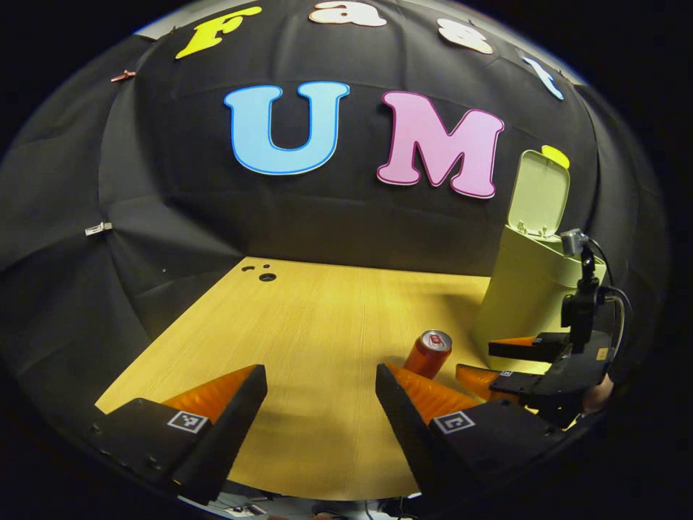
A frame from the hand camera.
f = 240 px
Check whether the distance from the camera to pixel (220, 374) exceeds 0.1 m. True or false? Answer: True
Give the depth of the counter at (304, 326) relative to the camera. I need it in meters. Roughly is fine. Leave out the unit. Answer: 0.47
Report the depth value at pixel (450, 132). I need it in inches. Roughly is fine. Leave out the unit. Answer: 20
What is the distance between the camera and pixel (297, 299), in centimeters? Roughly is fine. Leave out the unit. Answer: 57
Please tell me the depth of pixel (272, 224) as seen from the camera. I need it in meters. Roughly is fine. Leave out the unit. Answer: 0.65
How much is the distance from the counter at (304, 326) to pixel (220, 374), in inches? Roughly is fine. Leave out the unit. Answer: 9
